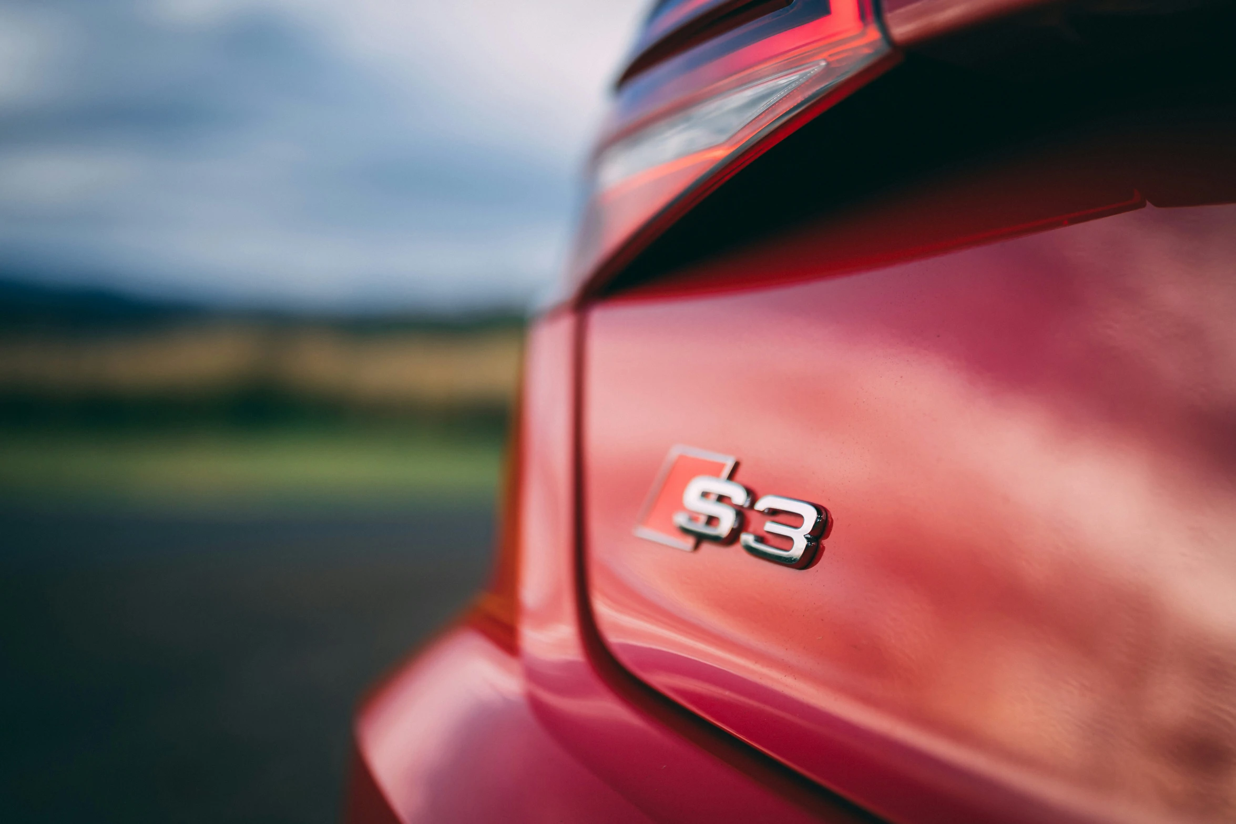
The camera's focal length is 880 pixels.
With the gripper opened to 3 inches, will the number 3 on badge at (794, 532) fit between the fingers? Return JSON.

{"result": true}

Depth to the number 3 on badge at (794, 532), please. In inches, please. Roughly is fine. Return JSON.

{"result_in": 16}

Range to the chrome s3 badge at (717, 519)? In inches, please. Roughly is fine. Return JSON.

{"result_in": 17}

